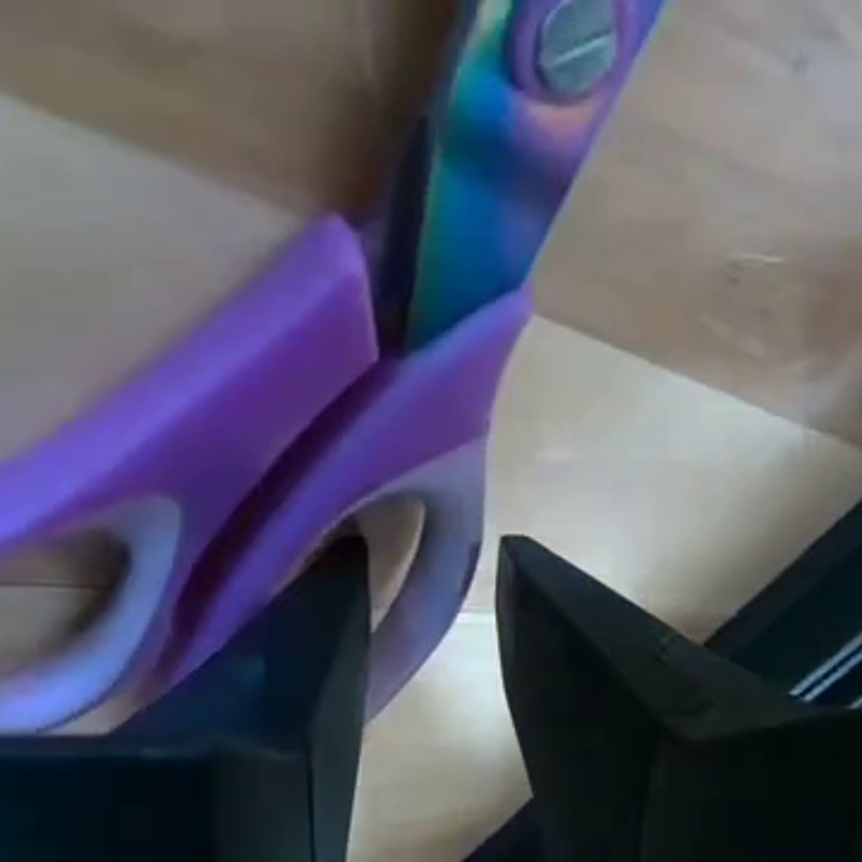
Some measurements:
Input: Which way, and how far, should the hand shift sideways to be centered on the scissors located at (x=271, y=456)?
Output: 19 millimeters to the left
